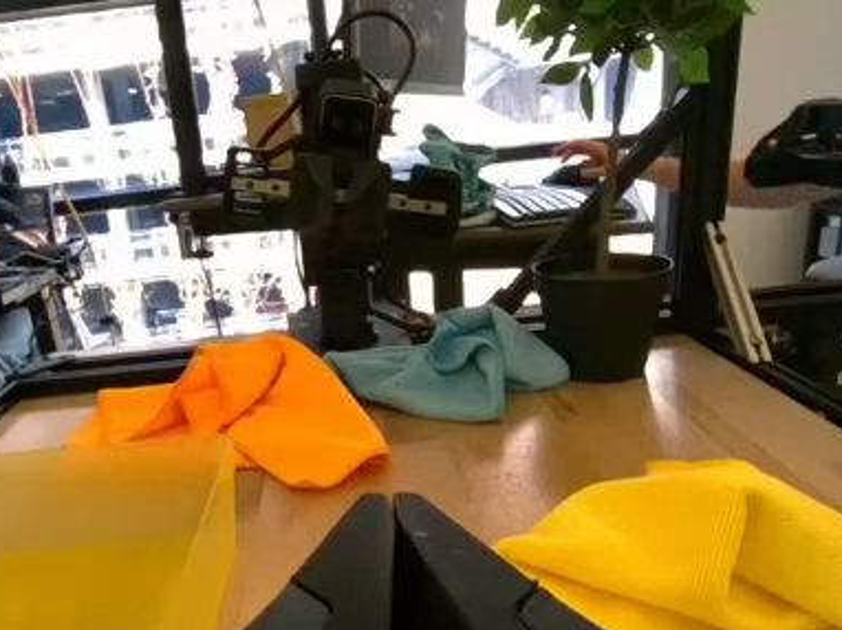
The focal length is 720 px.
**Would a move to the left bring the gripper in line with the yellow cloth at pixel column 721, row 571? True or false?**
false

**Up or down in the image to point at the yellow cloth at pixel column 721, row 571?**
down

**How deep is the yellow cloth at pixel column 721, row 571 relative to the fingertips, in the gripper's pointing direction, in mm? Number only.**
179

